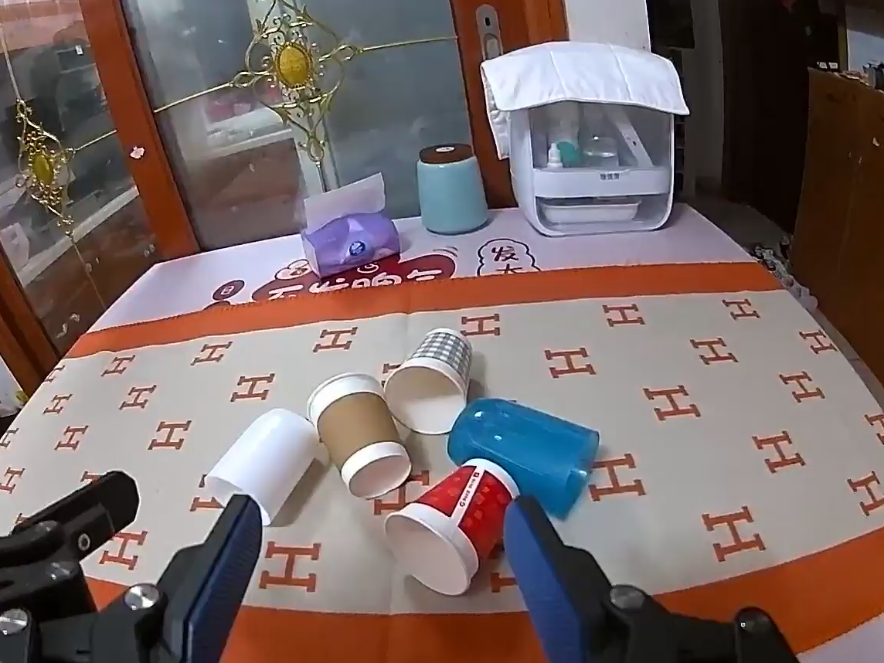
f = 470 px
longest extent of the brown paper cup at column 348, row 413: 102 mm
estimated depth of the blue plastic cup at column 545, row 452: 316 mm
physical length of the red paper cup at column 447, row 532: 96 mm
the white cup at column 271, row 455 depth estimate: 372 mm
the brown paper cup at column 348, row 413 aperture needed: 57 mm
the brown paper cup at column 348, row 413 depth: 372 mm
